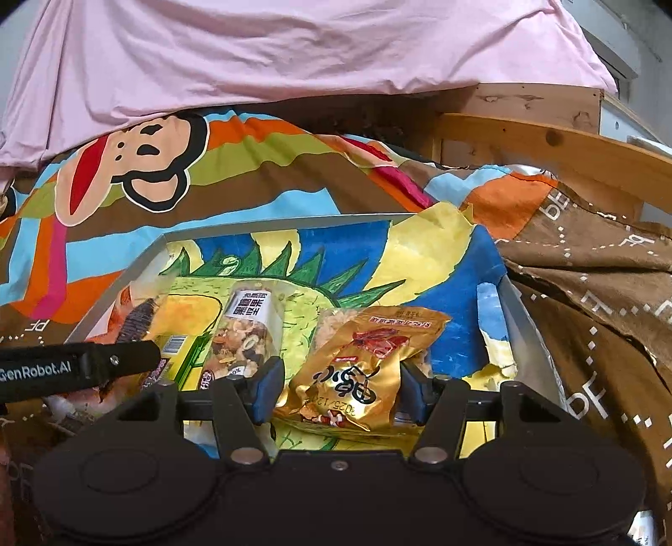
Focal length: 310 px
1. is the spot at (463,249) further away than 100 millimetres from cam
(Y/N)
Y
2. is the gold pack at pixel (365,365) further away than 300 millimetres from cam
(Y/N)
N
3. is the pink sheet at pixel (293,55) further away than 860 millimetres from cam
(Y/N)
N
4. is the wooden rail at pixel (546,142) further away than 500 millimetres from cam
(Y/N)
N
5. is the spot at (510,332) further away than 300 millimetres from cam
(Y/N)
N
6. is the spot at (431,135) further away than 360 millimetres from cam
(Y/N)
Y
